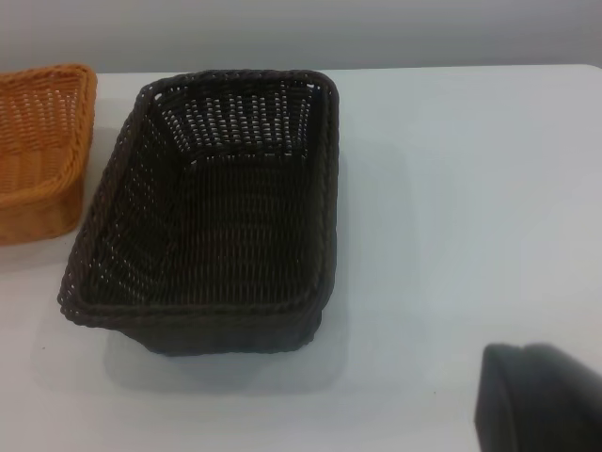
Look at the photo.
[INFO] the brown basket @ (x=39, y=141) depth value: 61 cm
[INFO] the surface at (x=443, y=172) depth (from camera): 58 cm
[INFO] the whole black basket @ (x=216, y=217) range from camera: 55 cm
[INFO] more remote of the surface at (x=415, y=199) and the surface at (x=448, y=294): the surface at (x=415, y=199)
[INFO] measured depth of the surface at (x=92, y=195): 58 cm
